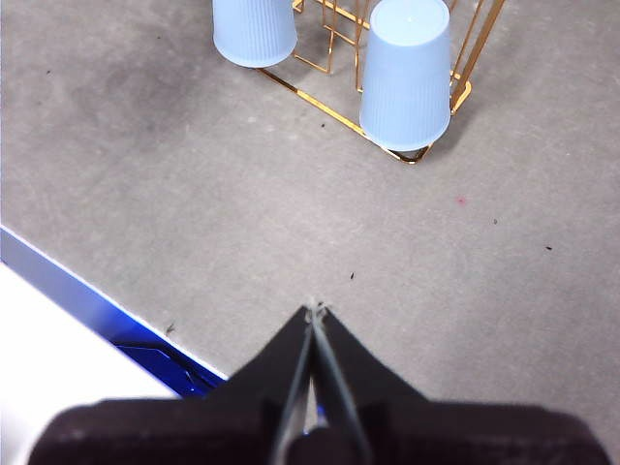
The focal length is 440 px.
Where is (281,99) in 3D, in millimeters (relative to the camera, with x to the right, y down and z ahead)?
(-38, -140, 463)

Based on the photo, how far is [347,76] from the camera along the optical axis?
1.568ft

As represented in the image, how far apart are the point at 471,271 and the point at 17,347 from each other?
0.389m

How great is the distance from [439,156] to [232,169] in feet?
0.682

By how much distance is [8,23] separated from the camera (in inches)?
19.22

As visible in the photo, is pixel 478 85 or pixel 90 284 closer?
pixel 90 284

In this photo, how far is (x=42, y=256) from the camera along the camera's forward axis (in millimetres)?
387

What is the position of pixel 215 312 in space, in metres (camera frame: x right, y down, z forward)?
(-0.088, 0.070, 0.375)

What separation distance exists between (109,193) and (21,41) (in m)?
0.226

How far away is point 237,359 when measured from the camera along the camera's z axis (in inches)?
14.22

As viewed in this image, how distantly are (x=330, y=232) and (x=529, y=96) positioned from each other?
0.269 m

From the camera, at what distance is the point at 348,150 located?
0.442 meters

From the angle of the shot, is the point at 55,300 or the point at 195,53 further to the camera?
the point at 195,53

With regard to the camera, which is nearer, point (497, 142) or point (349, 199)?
point (349, 199)

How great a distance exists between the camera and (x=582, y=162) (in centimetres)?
44.4

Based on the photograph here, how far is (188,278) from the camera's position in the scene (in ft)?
1.262

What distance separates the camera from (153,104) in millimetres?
453

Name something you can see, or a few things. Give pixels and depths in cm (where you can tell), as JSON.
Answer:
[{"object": "rack", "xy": [333, 114], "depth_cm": 45.8}, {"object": "blue strip", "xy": [87, 300]}]
